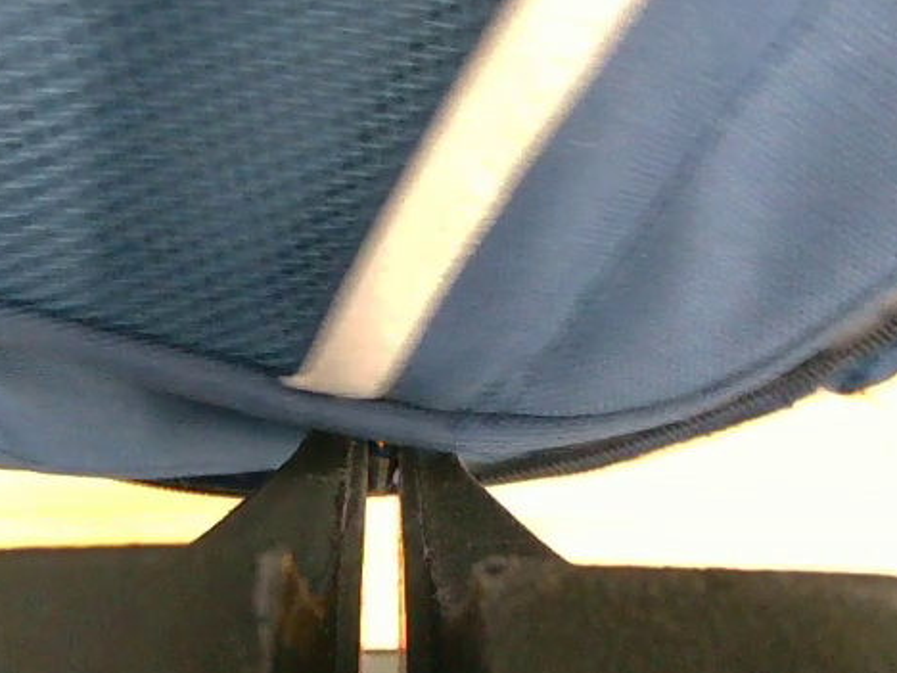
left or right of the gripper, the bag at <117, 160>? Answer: left
